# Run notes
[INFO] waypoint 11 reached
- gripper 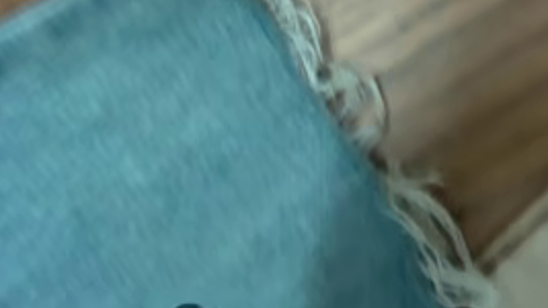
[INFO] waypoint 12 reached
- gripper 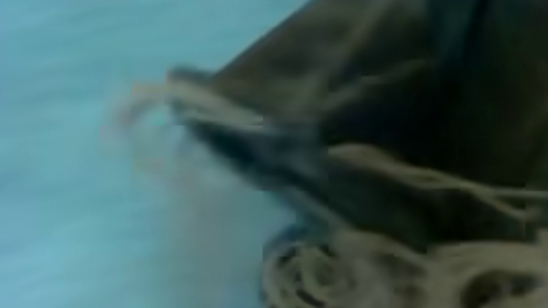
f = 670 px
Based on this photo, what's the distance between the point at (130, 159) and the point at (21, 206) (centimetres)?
3.8 cm
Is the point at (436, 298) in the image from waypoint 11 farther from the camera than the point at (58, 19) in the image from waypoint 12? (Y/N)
N
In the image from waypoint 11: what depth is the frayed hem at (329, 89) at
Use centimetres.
18.1 cm
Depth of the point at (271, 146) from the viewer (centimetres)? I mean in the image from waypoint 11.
18.6 cm
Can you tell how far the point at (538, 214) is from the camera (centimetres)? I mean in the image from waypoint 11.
17.2 cm
